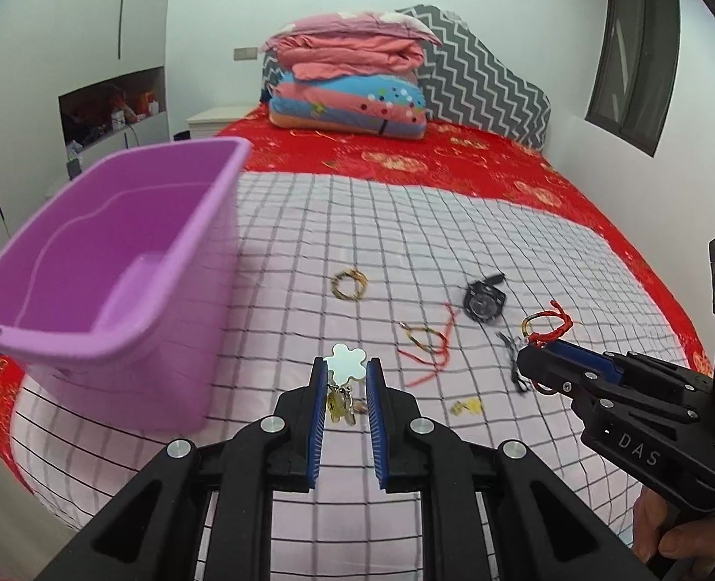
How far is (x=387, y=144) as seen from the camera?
107.3 cm

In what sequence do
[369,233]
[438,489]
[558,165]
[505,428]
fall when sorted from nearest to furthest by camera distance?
1. [438,489]
2. [505,428]
3. [369,233]
4. [558,165]

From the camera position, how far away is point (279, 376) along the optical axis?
0.315 m

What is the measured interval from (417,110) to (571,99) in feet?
4.992

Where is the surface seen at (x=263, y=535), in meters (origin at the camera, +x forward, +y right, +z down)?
(0.044, -0.018, 0.049)

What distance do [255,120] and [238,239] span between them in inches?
42.82

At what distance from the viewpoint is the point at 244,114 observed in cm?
151.4

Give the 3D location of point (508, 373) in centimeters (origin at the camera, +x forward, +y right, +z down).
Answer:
(36.1, 20.2, 11.1)

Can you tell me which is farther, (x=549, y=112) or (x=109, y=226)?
(x=549, y=112)

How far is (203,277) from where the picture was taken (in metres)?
0.240

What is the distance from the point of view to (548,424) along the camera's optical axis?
0.305m

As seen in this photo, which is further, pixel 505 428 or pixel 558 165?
pixel 558 165

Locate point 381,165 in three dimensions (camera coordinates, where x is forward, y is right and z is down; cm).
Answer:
(87.1, 7.4, -37.9)

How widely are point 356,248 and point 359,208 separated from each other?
147 mm

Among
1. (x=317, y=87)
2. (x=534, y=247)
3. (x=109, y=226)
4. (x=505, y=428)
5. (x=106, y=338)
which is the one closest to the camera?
(x=106, y=338)

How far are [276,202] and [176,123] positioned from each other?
201.8 cm

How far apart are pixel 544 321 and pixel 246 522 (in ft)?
1.724

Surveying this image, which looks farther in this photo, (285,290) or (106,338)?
(285,290)

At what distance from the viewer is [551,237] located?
70.0 centimetres

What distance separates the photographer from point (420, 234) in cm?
58.3

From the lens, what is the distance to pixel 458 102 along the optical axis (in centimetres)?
150.3

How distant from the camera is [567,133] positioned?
5.283ft

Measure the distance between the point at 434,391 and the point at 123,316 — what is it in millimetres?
421
